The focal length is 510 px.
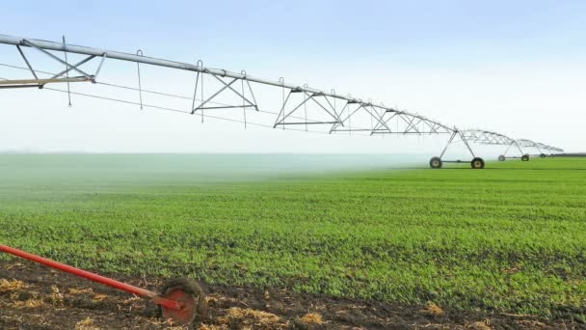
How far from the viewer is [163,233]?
31.4 feet

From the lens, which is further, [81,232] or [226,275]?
[81,232]

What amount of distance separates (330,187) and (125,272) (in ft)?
41.6

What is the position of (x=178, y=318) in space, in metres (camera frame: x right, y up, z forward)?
(-1.16, -1.56, 5.13)

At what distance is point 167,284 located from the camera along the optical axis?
529 cm

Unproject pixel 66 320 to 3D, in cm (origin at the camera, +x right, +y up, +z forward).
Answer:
(-231, -158, 515)

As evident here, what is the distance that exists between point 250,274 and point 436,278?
2413mm

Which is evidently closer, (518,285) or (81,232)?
(518,285)

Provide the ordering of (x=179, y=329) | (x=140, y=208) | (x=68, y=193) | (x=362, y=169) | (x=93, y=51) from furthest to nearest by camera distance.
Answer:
(x=362, y=169) → (x=68, y=193) → (x=140, y=208) → (x=93, y=51) → (x=179, y=329)

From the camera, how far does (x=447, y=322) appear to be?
5102mm

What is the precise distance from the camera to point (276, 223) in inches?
414

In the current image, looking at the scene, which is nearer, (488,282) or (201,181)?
(488,282)

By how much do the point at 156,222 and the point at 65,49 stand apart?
3.99 metres

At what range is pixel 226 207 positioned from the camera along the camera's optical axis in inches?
516

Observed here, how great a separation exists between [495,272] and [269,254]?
3.25 m

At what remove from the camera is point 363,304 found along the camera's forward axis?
561 centimetres

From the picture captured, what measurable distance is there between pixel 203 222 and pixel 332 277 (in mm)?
4902

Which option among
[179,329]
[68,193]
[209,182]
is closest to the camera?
[179,329]

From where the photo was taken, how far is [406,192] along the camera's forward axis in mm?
17125

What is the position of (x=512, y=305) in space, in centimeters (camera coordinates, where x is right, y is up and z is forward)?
(241, -154, 556)

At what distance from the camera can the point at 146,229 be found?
1012 cm

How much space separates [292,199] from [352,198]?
183cm

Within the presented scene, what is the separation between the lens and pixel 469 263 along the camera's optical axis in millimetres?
7230
